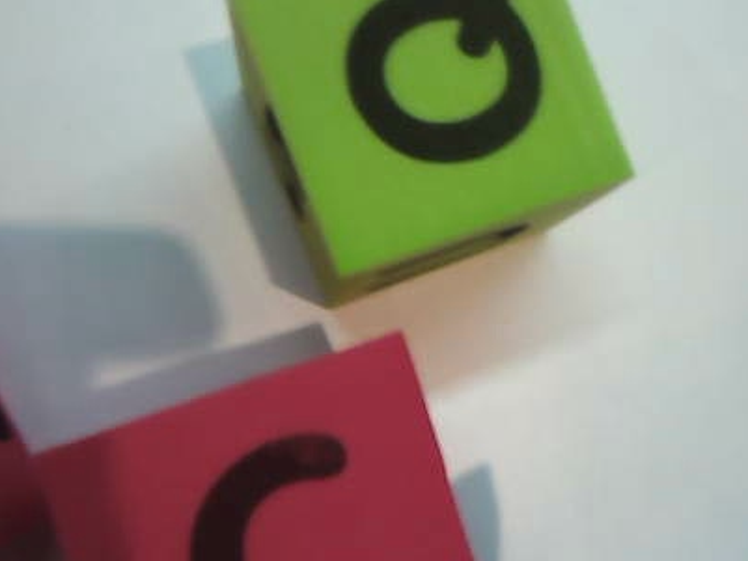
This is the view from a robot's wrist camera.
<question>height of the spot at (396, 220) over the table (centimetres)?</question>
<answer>Its height is 5.0 cm.</answer>
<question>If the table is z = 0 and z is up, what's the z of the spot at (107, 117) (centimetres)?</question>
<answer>It's 0.0 cm up.</answer>
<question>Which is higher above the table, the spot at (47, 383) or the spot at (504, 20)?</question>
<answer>It's the spot at (504, 20).</answer>
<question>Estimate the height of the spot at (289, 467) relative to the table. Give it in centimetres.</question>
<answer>It's 5.0 cm up.</answer>
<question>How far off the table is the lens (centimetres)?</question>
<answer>It's 17.5 cm up.</answer>
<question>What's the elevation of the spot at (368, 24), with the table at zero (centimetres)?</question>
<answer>Its height is 5.0 cm.</answer>
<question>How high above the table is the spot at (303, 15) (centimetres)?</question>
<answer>It's 5.0 cm up.</answer>
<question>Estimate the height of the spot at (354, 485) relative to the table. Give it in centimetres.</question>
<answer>Its height is 5.0 cm.</answer>
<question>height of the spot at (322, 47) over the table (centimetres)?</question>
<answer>Its height is 5.0 cm.</answer>
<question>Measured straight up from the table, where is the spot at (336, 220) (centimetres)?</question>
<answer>It's 5.0 cm up.</answer>
